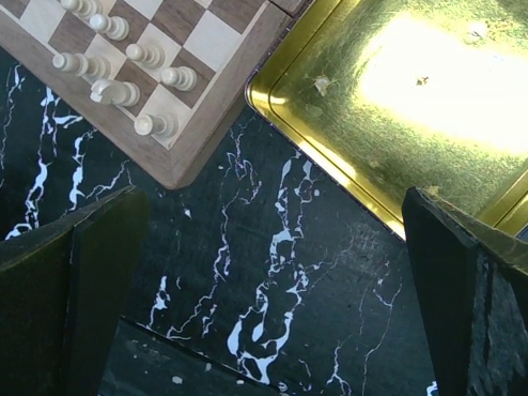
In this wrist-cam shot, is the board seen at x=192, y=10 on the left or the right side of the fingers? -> left
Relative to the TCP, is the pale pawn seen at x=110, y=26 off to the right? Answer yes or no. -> no
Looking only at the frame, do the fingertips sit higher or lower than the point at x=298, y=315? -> higher
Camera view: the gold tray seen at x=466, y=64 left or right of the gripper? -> right
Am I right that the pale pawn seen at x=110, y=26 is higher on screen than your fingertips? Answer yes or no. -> yes
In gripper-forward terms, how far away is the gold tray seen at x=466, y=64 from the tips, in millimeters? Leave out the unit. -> 141
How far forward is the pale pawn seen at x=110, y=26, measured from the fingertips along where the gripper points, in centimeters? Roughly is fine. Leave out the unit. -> 17
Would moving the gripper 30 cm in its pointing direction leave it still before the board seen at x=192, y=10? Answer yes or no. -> no
